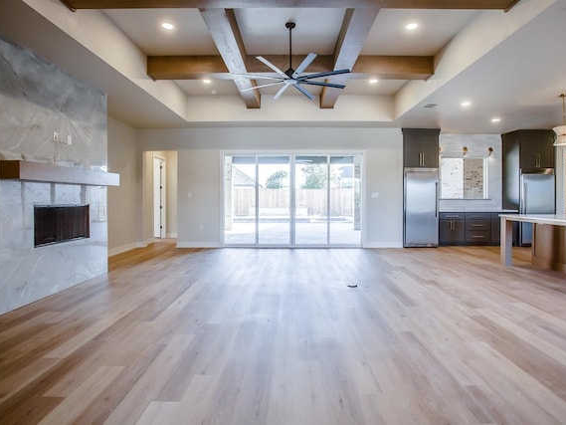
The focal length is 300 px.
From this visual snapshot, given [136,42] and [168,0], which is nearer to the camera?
[168,0]

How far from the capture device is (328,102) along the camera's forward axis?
5.78 metres

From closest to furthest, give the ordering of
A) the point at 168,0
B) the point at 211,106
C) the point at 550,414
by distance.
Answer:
the point at 550,414 → the point at 168,0 → the point at 211,106

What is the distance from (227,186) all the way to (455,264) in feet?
15.9

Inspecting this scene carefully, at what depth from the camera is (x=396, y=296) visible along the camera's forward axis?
10.9 ft

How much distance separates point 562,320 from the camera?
2.57 meters

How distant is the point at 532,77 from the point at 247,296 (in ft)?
15.3

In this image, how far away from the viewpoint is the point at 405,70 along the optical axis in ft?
14.7

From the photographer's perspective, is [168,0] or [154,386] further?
[168,0]

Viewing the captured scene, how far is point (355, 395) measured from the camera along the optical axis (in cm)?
161

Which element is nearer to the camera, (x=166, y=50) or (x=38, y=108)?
(x=38, y=108)

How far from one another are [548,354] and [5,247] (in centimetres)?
465

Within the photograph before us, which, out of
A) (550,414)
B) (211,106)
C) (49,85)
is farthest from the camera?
(211,106)

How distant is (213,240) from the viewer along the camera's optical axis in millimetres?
6916

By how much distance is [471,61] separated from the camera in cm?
353

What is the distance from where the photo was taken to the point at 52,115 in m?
3.54

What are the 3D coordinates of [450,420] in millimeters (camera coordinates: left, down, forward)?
(-797, 990, 1405)

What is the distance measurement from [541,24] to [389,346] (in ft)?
10.5

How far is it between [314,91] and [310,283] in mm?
3839

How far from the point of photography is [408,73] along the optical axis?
448 centimetres

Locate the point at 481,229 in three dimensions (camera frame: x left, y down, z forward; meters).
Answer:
(-4.72, 0.40, 6.97)

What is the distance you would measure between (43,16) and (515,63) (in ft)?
16.2

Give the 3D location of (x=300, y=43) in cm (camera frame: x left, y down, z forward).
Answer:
(-25, -235, 416)
